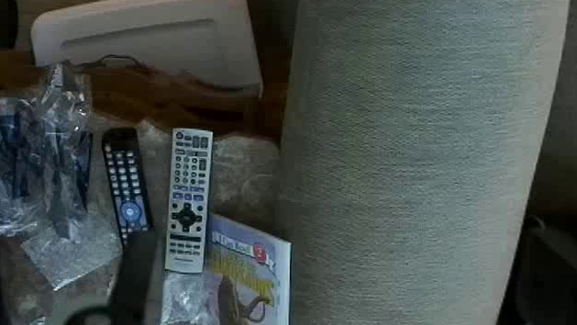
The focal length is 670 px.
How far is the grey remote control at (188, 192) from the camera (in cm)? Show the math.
Real size ~ 19.3 cm
Endpoints: (184, 272), (192, 129)
Apparent size = sqrt((192 - 184)**2 + (272 - 129)**2) = 143 px
Depth = focal length * real size / apparent size = 670 * 19.3 / 143 = 90.4 cm
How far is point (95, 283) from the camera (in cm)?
92.9
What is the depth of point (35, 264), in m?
0.931
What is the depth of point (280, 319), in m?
0.804
